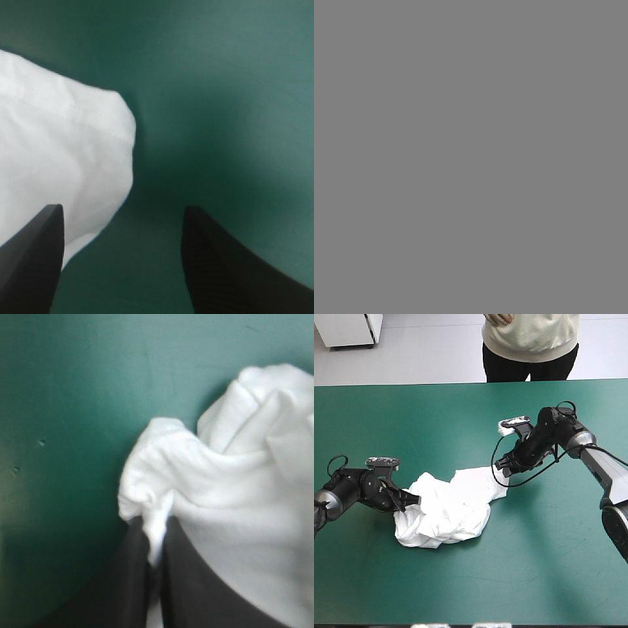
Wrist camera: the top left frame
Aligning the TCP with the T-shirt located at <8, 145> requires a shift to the left.
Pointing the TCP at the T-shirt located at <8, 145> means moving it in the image up.
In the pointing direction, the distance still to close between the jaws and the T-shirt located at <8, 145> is 1.9in.
